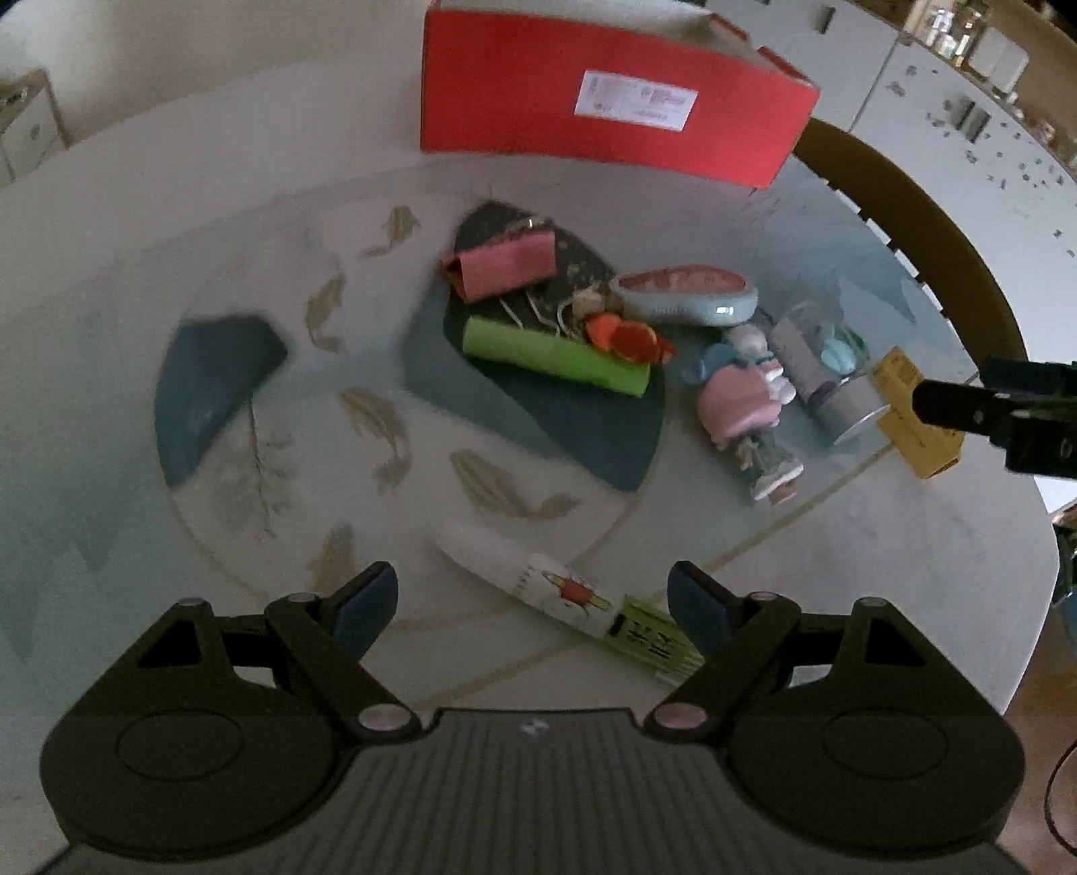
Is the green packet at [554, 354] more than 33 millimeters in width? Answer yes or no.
No
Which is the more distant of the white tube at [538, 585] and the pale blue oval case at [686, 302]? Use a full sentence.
Of the two, the white tube at [538, 585] and the pale blue oval case at [686, 302], the farther is the pale blue oval case.
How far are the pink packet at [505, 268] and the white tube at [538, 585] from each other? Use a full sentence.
The direct distance between the pink packet at [505, 268] and the white tube at [538, 585] works out to 13.8 centimeters.
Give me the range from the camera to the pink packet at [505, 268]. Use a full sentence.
The pink packet at [505, 268] has a depth from the camera of 21.8 centimeters.
